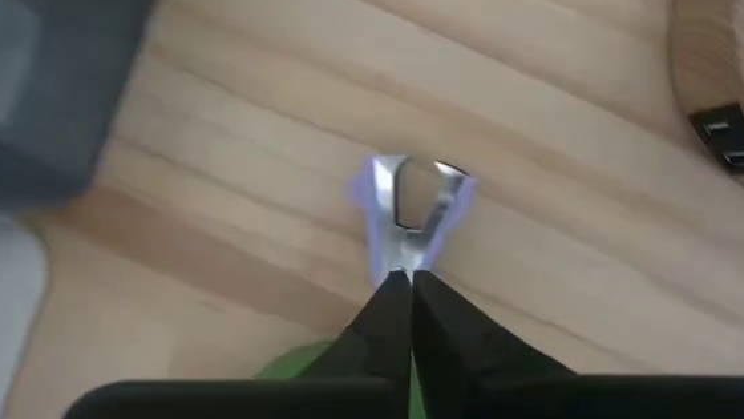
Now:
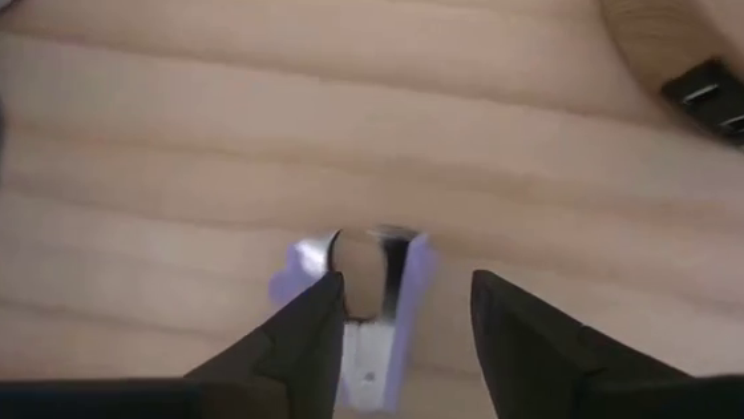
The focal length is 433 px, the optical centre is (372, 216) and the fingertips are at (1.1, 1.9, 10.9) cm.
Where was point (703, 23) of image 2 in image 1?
[736, 72]
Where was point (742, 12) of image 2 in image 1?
out of view
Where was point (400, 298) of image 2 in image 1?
[442, 221]
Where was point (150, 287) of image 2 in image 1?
[248, 162]
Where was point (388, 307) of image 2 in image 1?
[431, 225]
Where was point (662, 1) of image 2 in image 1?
[713, 46]
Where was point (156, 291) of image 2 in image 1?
[252, 166]
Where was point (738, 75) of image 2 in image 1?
out of view
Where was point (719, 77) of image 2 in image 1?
[736, 118]
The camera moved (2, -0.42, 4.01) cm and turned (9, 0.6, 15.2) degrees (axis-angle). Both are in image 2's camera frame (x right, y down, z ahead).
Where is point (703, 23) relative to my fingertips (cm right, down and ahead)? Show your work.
Match in image 1: (736, 72)
Lens distortion: small
With the camera's turn undone = (736, 72) rotated by (-9, -0.6, -15.2) degrees = (671, 62)
Disparity in y = 62 - 23 = 39 px
Pixels from centre = 62 - 216 = -154 px
Depth = (focal length · move down - pixels from centre · move ahead) / disparity = (433 · (-0.42) - (-154) · 4.01) / 39 = (-181.86 - (-617.54)) / 39 = 435.68 / 39 = 11.2 cm
Right of the camera ≈ 8.7 cm
Down from the camera ≈ -5.1 cm
From the fingertips = (right, down, depth) - fingertips = (8.7, -5.1, 11.2) - (1.1, 1.9, 10.9) = (7.6, -7.0, 0.3) cm
Between the fingers? no
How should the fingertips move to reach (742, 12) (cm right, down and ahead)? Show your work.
Match in image 1: out of view, so can't triangulate
Estimated depth ≈ 11.6 cm
Right of the camera ≈ 10.1 cm
Down from the camera ≈ -5.5 cm
From the fingertips = (right, down, depth) - fingertips = (10.1, -5.5, 11.6) - (1.1, 1.9, 10.9) = (9.0, -7.4, 0.7) cm
Between the fingers? no
